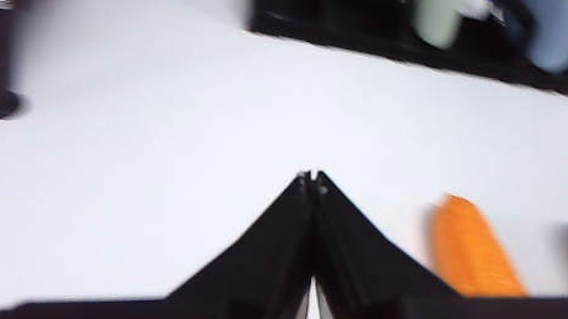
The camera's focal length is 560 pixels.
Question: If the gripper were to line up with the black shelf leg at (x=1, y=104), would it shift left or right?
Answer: left

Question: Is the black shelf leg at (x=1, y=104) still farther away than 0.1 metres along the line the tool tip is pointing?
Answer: yes

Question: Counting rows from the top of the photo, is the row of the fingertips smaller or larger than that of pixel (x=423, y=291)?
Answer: smaller

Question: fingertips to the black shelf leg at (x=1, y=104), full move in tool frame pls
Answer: left: 0.211 metres, down: 0.080 metres, forward: 0.238 metres

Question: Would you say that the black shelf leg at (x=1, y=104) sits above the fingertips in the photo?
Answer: yes

